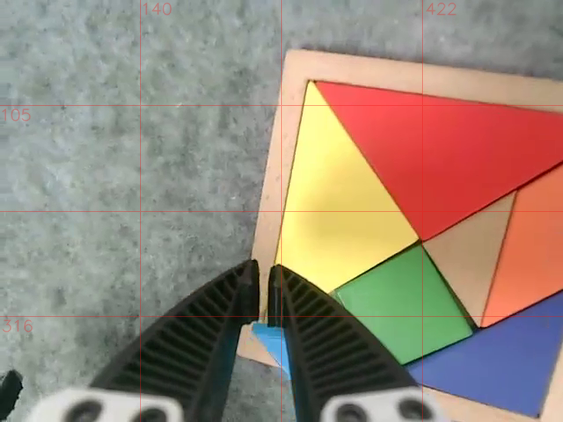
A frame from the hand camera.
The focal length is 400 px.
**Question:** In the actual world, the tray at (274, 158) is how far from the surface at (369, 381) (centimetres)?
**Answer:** Straight-line distance, the tray at (274, 158) to the surface at (369, 381): 10.1 centimeters.

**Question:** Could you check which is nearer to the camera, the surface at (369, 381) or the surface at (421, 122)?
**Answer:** Of the surface at (421, 122) and the surface at (369, 381), the one nearer the lens is the surface at (369, 381).

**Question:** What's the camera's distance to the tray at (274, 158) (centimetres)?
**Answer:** Looking through the camera, the tray at (274, 158) is about 16.3 centimeters away.

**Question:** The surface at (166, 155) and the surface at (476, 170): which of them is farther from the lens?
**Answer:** In terms of distance to the camera, between the surface at (166, 155) and the surface at (476, 170) the larger belongs to the surface at (166, 155).

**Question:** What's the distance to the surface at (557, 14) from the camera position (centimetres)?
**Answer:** The surface at (557, 14) has a depth from the camera of 13.1 centimeters.

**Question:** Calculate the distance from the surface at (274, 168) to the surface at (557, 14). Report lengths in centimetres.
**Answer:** The distance from the surface at (274, 168) to the surface at (557, 14) is 11.1 centimeters.

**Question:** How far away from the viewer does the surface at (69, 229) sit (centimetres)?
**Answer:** The camera sees the surface at (69, 229) at a depth of 20.9 centimeters.

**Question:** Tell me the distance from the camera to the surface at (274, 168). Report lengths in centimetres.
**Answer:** The scene depth at the surface at (274, 168) is 16.3 centimeters.

